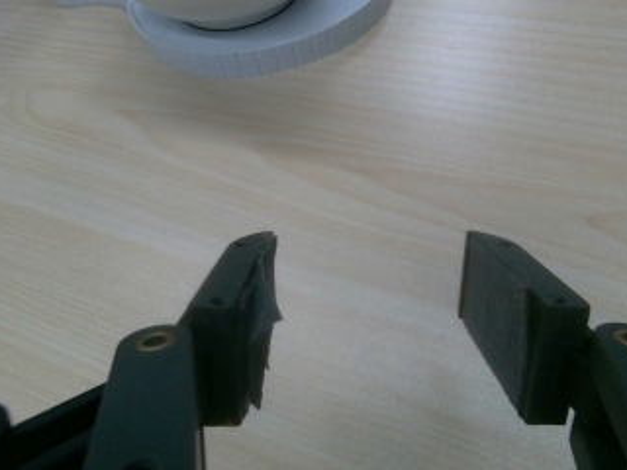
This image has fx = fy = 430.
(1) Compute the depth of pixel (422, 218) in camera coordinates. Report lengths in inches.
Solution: Around 6.6 in.
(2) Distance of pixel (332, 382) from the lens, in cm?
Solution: Approximately 13.9 cm.
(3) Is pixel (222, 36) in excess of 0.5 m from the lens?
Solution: No
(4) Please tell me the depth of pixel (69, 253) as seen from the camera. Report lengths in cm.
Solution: It's about 18.7 cm away.
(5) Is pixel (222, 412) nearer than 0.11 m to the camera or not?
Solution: Yes
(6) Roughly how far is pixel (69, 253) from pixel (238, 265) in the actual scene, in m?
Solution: It's about 0.135 m.
